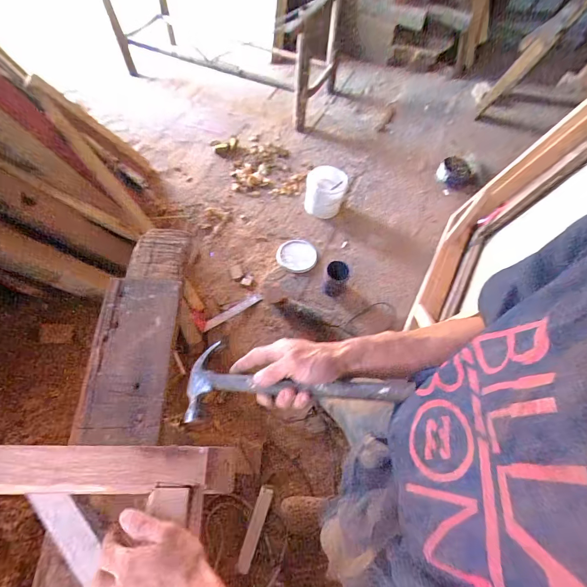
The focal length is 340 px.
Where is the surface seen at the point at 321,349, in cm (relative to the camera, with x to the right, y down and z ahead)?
(3.4, 6.8, 40.5)

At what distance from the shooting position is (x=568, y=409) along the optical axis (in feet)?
0.643

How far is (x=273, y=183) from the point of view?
5.645 ft

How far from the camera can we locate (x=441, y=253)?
5.086ft

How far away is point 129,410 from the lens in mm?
540

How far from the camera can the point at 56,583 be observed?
450 mm

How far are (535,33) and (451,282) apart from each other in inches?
69.61

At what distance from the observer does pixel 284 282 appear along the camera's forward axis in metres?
1.463

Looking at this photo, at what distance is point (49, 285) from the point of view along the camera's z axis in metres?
1.068

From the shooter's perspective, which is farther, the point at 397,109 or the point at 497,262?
the point at 397,109

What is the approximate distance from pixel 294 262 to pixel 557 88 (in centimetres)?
199.5

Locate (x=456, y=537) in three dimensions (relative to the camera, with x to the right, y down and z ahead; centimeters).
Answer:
(11.4, 17.1, 23.6)

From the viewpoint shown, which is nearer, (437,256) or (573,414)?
(573,414)

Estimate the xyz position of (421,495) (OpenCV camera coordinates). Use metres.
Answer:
(0.105, 0.165, 0.275)

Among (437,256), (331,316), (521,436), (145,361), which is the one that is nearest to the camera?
(521,436)

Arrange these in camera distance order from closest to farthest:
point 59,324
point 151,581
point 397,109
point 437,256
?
point 151,581 → point 59,324 → point 437,256 → point 397,109

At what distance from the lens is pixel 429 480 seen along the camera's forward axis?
27.6 centimetres

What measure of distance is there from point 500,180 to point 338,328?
37.15 inches

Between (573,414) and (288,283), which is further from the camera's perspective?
(288,283)

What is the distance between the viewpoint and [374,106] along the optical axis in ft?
7.396

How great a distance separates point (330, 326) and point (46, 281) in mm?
1011

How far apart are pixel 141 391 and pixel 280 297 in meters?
0.900

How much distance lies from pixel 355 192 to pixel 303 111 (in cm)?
70.4
